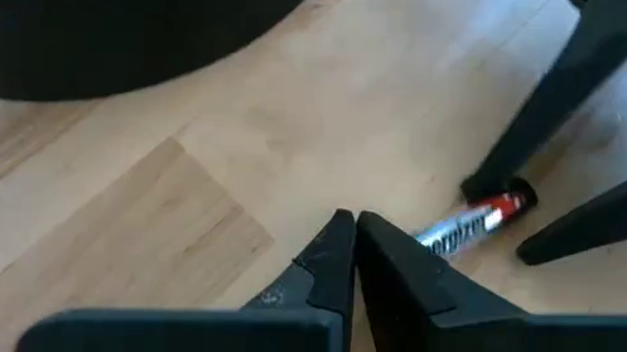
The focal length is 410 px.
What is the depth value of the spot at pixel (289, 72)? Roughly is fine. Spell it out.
thirteen centimetres
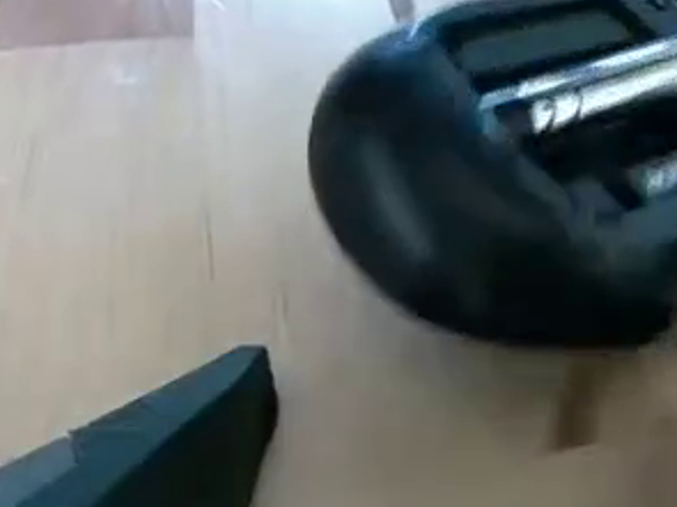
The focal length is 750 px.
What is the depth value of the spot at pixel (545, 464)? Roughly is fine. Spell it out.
ten centimetres
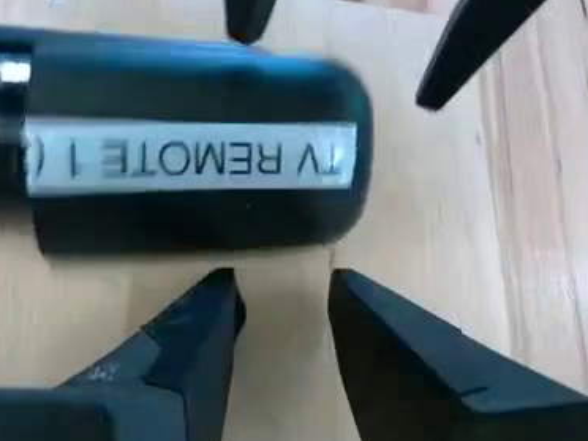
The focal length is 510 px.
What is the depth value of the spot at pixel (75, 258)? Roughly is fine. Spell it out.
ten centimetres
